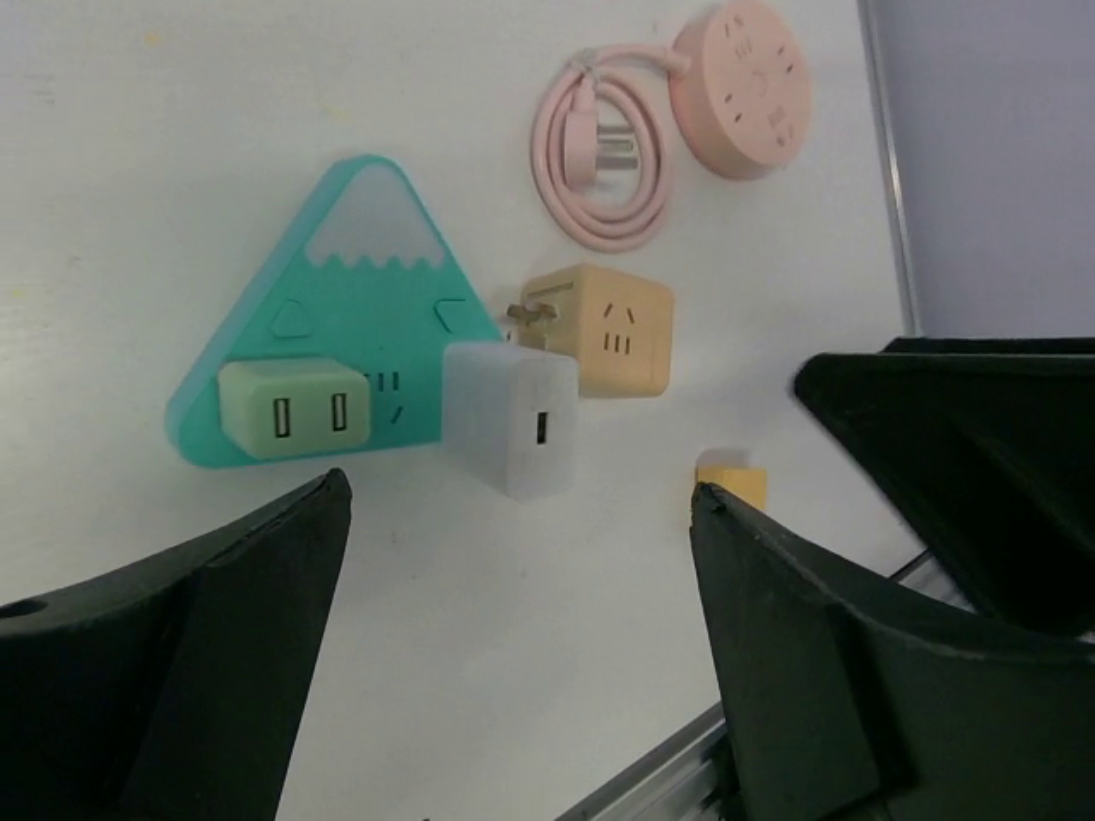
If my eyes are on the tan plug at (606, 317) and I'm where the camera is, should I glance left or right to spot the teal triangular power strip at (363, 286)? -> left
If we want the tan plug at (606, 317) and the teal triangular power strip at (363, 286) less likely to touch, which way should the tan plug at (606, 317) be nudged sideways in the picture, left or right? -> right
